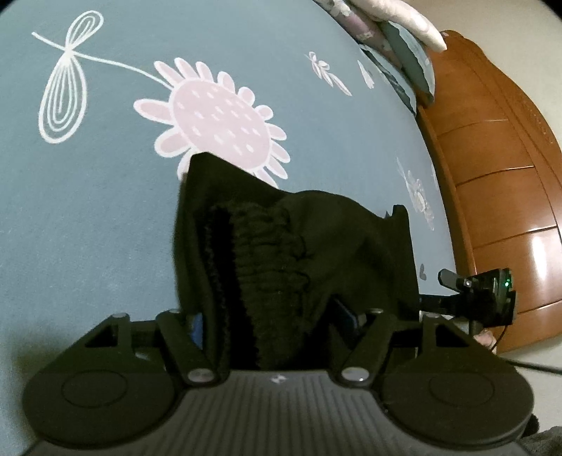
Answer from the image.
How far does the point at x=85, y=195 sit from the blue bedsheet at x=105, y=228? Answer in a sentence. -> The point at x=85, y=195 lies at a distance from the blue bedsheet at x=105, y=228 of about 22 millimeters.
delta depth the point at x=203, y=22 vs the black garment at x=281, y=246? Answer in a sentence. -> Along the optical axis, the point at x=203, y=22 is offset behind the black garment at x=281, y=246 by 65 millimeters.
How far back from the lens is the blue bedsheet at x=105, y=228? Answer in a sentence. -> The blue bedsheet at x=105, y=228 lies at roughly 115 millimeters from the camera.
The point at x=266, y=83 is how far from the camera? Answer in a sentence. -> The camera is separated from the point at x=266, y=83 by 248 millimeters.
Let me check the distance from the black garment at x=281, y=246 to the point at x=134, y=74. Answer in a sentence. -> The distance separating the black garment at x=281, y=246 and the point at x=134, y=74 is roughly 161 millimeters.
If you stretched a string from the point at x=358, y=56 straight to the point at x=203, y=22, how long would it be? Answer in a sentence. -> The point at x=358, y=56 and the point at x=203, y=22 are 639 millimeters apart.
Find which of the point at x=134, y=74 and the point at x=86, y=268 lies farther from the camera. Answer in a sentence. -> Given the point at x=134, y=74 and the point at x=86, y=268, the farther one from the lens is the point at x=134, y=74.
Which object lies further away from the lens, the point at x=145, y=183 or the point at x=358, y=56? Answer in a sentence. -> Depth comparison of the point at x=145, y=183 and the point at x=358, y=56: the farther is the point at x=358, y=56.
